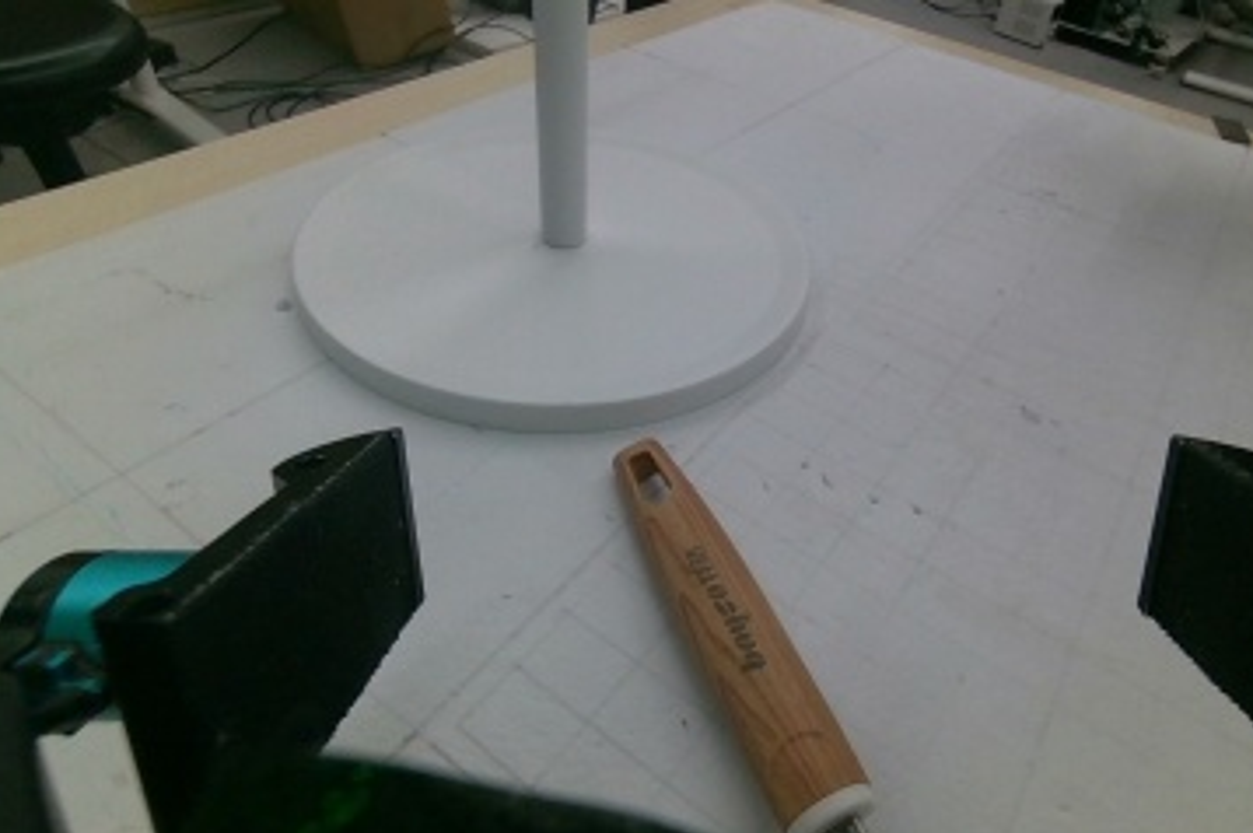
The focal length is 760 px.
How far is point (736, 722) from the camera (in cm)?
17.1
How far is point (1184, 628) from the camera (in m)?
0.09
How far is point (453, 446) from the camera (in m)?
0.24
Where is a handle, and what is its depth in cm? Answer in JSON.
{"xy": [810, 771], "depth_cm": 15.8}
